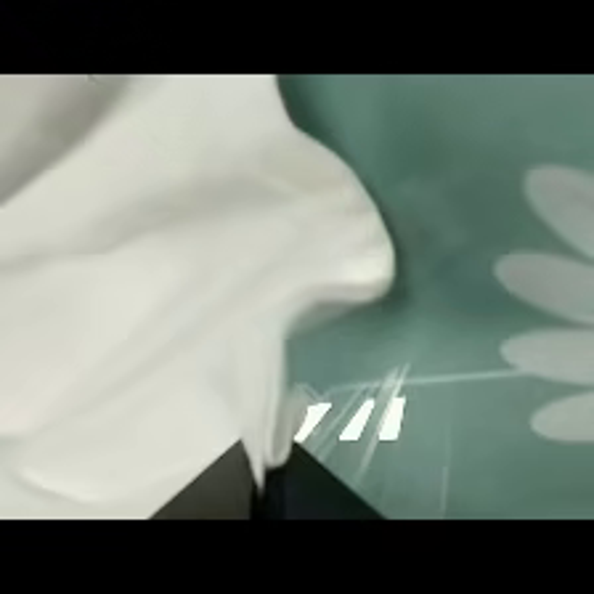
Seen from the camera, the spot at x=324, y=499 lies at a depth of 0.140 meters.
